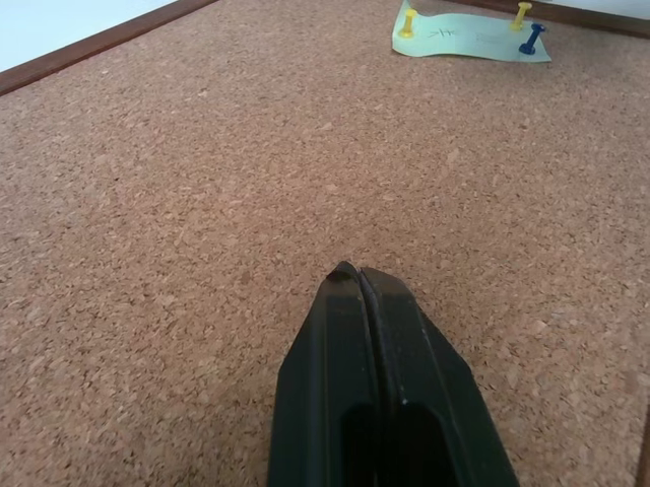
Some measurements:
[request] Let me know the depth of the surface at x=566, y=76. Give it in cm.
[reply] 18.0
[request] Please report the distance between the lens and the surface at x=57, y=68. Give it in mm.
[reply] 197
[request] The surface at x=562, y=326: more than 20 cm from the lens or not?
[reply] nope
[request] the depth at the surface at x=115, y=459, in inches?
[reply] 3.3
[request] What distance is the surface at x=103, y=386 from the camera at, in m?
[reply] 0.094
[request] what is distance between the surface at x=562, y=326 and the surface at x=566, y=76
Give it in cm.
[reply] 13.6
